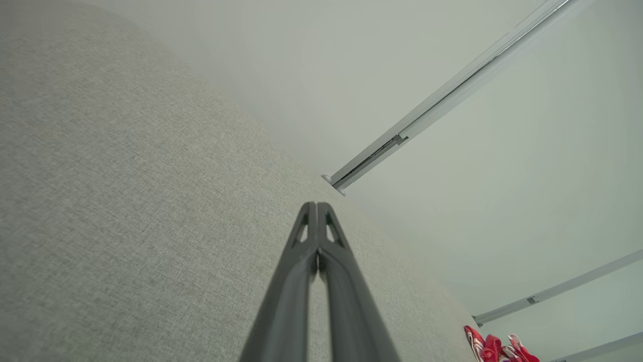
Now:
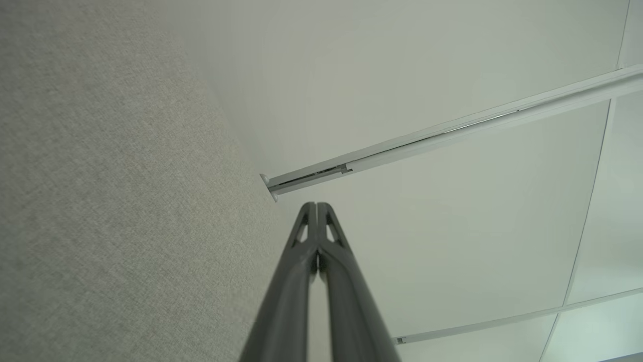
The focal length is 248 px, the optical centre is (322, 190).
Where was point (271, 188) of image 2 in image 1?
[335, 184]
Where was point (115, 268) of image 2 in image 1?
[220, 272]
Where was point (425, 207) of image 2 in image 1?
[506, 145]
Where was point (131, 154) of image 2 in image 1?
[205, 184]
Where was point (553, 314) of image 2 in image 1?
out of view
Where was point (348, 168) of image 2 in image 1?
[403, 136]
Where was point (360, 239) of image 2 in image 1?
[443, 204]
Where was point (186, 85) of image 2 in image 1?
[229, 119]
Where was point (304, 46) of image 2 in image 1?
[316, 40]
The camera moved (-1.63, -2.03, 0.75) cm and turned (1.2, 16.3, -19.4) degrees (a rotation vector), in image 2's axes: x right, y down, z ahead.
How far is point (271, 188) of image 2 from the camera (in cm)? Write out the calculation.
Match in image 1: (335, 184)
Lens distortion: small
Corrected for the turn = (335, 184) rotated by (-1.2, -16.3, 19.4) degrees = (265, 182)
Shift in x = 265 - 271 = -6 px, too small to triangulate
Depth ≈ 83.5 cm
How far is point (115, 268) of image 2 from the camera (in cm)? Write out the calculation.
Match in image 1: (220, 272)
Lens distortion: too large to triangulate
Depth ≈ 15.2 cm
